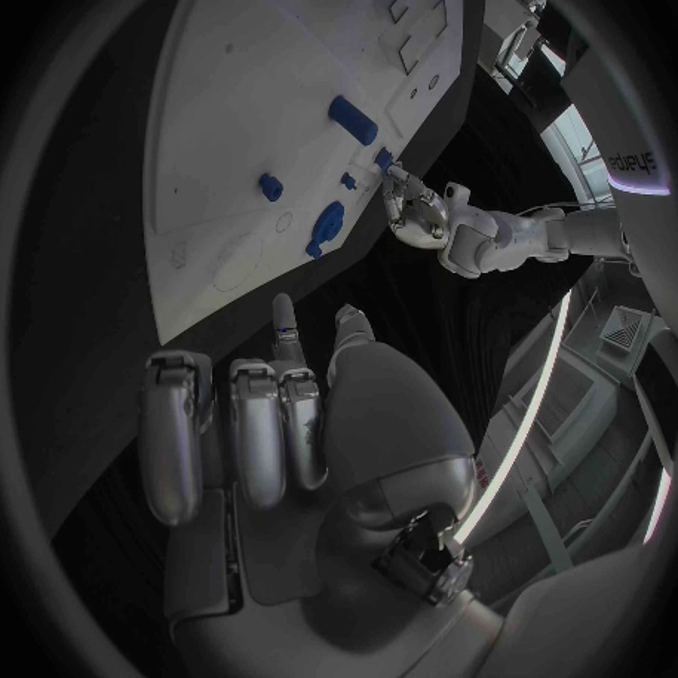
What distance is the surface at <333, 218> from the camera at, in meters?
approx. 0.266 meters
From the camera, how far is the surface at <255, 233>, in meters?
approx. 0.176 meters
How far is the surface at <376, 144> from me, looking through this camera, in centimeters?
approx. 21.1 centimeters
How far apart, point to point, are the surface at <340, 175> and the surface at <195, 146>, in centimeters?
approx. 19.7 centimeters
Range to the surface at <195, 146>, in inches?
approx. 2.5 inches
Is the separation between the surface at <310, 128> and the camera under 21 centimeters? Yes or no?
yes
